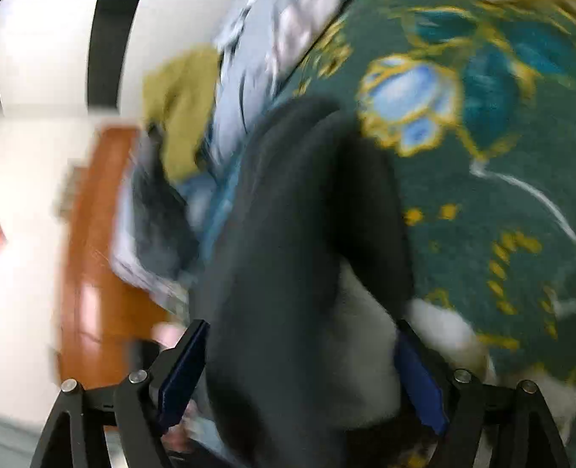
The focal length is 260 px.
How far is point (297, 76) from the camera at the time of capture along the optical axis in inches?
9.89

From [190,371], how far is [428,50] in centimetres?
20.5

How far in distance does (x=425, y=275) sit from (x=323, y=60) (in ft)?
0.70

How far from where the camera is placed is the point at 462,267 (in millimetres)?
94

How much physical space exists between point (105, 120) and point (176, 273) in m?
1.57

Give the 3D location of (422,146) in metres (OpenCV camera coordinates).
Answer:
(0.069, -0.047, 0.118)

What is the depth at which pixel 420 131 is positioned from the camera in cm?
12.0

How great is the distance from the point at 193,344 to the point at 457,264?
117 mm

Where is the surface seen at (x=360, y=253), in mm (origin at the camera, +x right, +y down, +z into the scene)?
(37, 10, 130)

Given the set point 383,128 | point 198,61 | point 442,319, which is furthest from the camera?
point 198,61

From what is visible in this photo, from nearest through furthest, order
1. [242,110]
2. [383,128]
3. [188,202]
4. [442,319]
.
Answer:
[442,319], [383,128], [242,110], [188,202]

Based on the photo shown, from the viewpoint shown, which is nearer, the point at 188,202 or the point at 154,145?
the point at 154,145

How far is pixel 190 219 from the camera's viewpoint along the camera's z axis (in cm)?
55.6

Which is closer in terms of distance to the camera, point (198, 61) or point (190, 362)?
point (190, 362)

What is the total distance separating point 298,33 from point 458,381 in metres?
0.31

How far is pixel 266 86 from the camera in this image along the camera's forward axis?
28.4cm

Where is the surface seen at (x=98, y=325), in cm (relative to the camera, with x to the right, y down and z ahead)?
(-88.5, 39.8, 92.0)

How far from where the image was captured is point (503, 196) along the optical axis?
0.08 metres

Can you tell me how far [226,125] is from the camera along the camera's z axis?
35.8 centimetres

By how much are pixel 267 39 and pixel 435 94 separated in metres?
0.23

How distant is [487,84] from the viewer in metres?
0.08

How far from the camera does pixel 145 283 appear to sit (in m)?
0.92

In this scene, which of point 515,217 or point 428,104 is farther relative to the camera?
point 428,104
